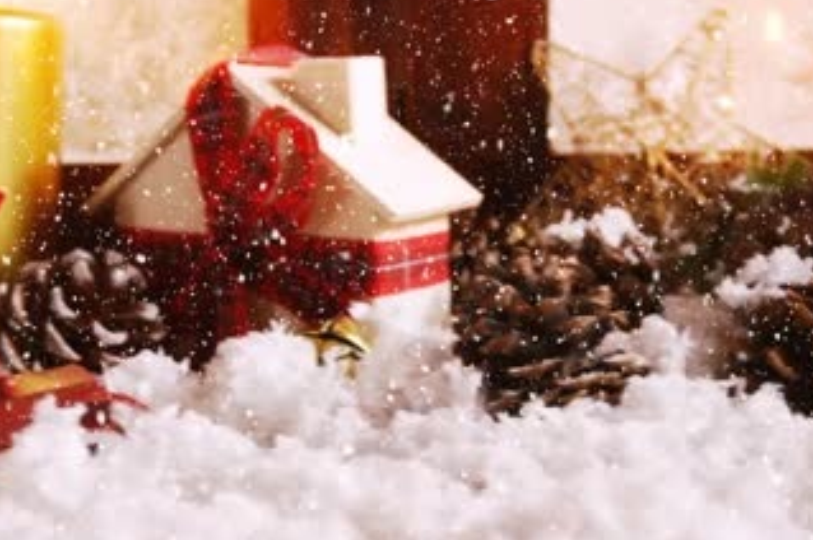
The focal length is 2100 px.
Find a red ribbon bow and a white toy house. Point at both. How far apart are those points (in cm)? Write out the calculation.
Red ribbon bow: pixel (263, 210), depth: about 65.2 cm
White toy house: pixel (342, 199), depth: about 64.3 cm
Offset across the image: about 2.5 cm
Depth offset = 65.2 - 64.3 = 0.9 cm
Straight-line distance = sqrt(offset across the image^2 + depth offset^2) = sqrt(2.5^2 + 0.9^2) = 2.7 cm
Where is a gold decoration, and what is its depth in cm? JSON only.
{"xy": [646, 126], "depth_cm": 79.3}
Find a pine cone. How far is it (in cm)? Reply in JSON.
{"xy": [549, 317], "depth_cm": 60.0}
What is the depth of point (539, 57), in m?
0.791
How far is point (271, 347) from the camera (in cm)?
58.9
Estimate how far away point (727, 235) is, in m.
0.672
